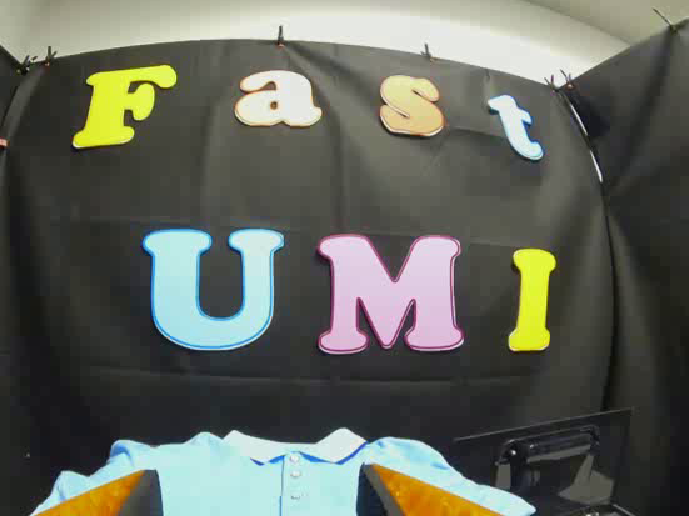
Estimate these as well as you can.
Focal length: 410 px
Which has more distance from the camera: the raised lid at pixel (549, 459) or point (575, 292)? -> point (575, 292)
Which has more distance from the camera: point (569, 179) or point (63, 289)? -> point (569, 179)
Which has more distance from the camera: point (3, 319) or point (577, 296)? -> point (577, 296)
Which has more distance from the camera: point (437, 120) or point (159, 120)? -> point (437, 120)
